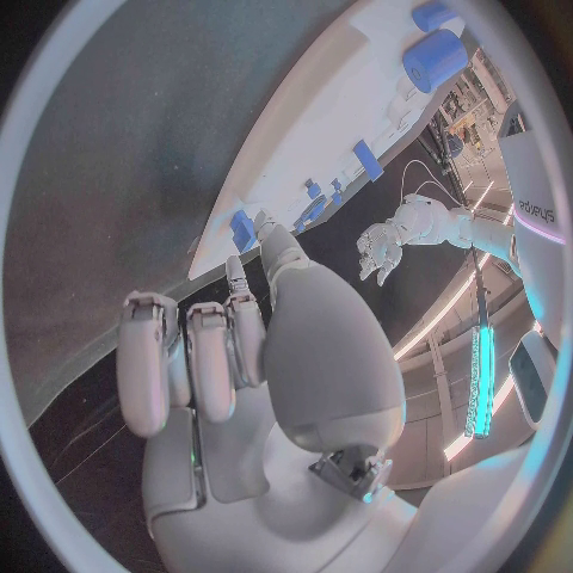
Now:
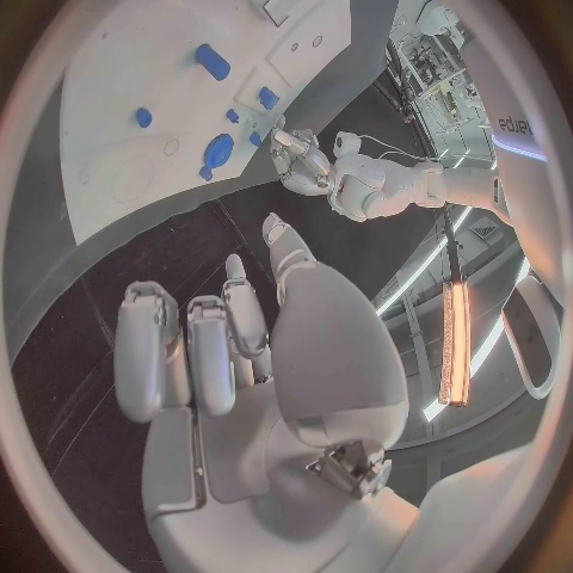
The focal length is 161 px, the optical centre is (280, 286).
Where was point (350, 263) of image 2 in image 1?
[384, 302]
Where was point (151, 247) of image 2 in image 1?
hidden
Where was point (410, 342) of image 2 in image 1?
[433, 381]
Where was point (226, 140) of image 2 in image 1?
[322, 201]
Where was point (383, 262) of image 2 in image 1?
[414, 302]
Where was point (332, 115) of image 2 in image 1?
[382, 167]
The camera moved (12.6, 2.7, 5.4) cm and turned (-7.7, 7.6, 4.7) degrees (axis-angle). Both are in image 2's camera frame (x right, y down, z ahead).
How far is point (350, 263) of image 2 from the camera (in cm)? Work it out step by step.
Same point in image 1: (384, 302)
Lens distortion: too large to triangulate
Depth ~ 114.1 cm
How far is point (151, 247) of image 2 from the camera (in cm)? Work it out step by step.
Same point in image 1: hidden, so can't triangulate
Depth ~ 62.6 cm
